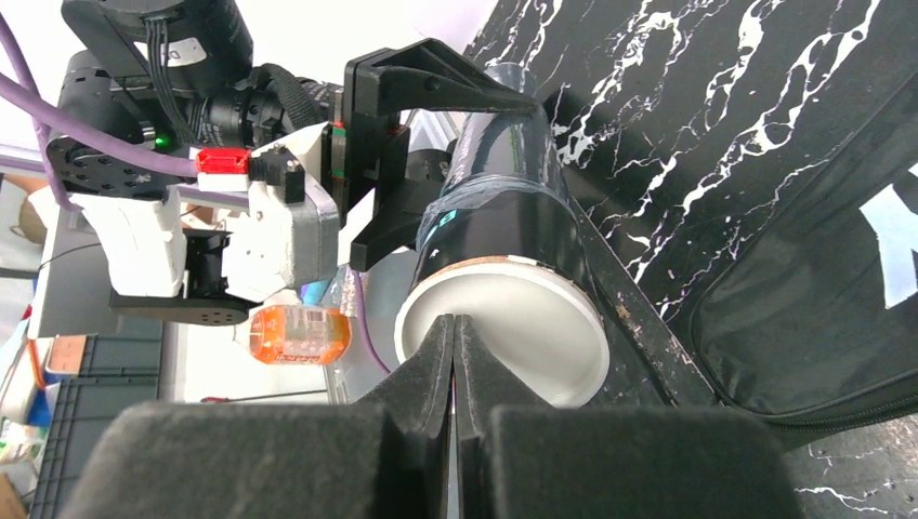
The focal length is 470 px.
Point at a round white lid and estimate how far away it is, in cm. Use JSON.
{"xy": [537, 321], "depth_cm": 14.0}
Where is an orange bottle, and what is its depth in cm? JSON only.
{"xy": [298, 335], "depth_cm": 74.8}
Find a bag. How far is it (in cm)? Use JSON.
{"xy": [804, 318], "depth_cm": 25.8}
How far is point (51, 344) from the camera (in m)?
1.97
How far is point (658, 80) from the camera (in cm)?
37.1
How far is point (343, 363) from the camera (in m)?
0.82
